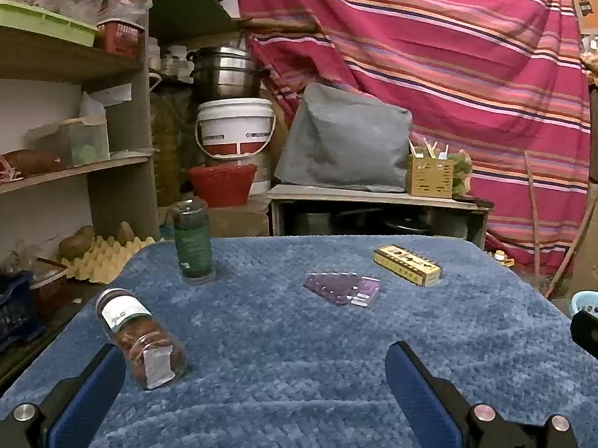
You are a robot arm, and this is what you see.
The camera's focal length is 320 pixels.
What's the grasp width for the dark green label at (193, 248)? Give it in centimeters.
5.2 centimeters

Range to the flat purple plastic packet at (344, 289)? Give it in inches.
17.3 inches

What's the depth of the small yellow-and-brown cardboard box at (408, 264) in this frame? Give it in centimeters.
47.6 centimeters

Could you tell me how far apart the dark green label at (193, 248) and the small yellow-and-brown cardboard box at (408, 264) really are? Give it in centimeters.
34.3 centimeters

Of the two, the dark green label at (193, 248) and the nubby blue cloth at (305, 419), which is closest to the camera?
the nubby blue cloth

